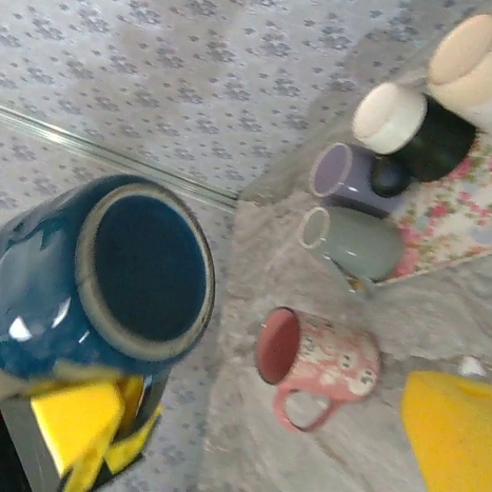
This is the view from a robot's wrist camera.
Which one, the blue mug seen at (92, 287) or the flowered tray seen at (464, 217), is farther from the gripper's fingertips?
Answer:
flowered tray
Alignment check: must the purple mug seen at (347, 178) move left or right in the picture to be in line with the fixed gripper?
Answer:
left
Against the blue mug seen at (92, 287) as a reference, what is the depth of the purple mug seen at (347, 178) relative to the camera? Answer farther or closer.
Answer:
farther
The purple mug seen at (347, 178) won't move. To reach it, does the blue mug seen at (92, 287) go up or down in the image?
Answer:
up
